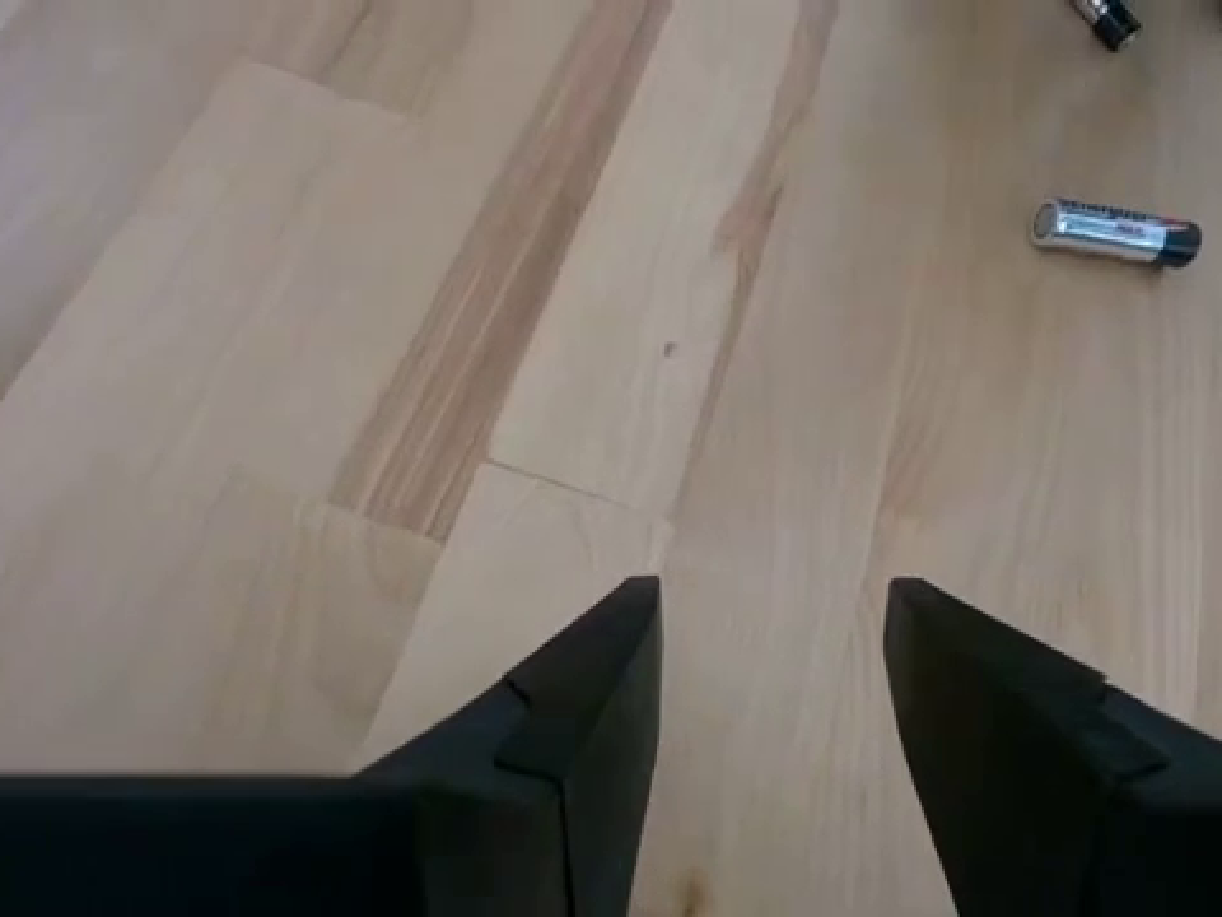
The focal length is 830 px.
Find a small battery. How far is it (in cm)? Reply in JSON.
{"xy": [1080, 227], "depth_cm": 24.3}
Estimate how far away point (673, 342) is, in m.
0.210
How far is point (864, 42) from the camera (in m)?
0.259
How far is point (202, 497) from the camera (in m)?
0.174
